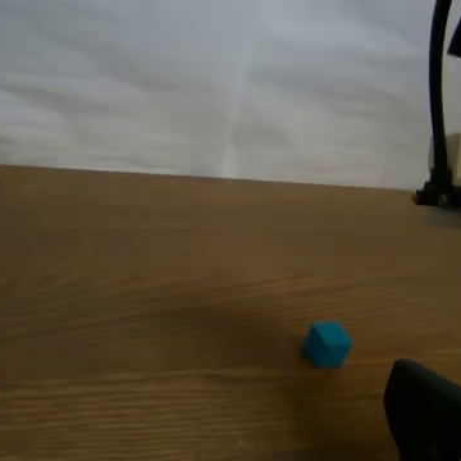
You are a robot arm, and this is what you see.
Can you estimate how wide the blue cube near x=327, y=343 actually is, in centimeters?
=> About 3.9cm.
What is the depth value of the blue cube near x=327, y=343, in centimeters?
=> Looks like 34.2cm.
